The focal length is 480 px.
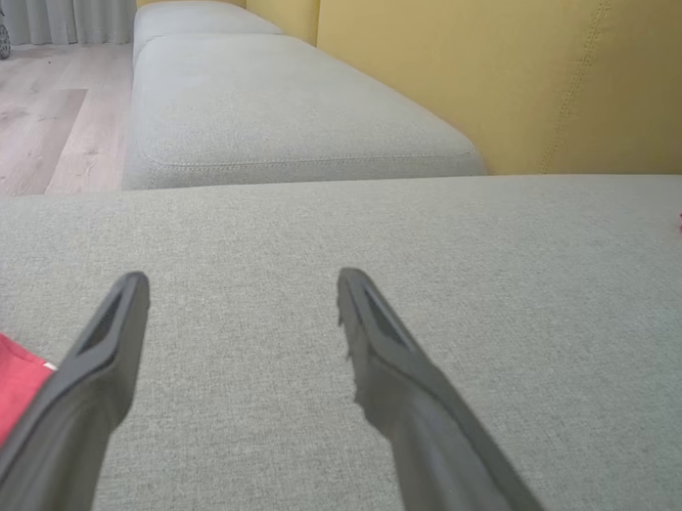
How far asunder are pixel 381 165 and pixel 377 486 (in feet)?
1.823

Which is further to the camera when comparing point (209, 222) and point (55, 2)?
point (55, 2)

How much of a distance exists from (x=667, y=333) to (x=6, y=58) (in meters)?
3.471

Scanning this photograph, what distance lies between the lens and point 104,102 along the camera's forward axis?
198.4 cm

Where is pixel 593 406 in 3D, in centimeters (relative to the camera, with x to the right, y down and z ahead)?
(13.7, 8.4, 29.6)

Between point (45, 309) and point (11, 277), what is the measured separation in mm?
55

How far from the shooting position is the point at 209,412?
0.247 meters

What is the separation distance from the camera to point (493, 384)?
0.296 meters

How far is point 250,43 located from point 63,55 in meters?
2.224

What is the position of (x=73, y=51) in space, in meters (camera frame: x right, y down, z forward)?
(-1.790, -1.400, 2.904)

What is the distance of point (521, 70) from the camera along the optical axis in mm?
795

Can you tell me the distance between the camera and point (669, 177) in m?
0.684

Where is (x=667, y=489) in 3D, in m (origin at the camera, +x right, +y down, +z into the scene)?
(0.158, 0.115, 0.265)

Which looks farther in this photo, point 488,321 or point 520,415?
point 488,321

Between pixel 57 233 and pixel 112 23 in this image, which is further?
pixel 112 23

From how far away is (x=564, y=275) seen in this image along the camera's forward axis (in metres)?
0.398

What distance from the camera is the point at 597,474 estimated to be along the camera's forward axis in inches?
10.37

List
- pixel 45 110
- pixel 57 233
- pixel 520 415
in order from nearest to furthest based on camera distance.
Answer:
pixel 520 415 → pixel 57 233 → pixel 45 110

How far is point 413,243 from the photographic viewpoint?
411mm

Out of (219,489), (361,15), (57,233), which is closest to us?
(219,489)

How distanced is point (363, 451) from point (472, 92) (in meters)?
0.788

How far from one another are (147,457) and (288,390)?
8.3 cm

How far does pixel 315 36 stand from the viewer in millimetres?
1675
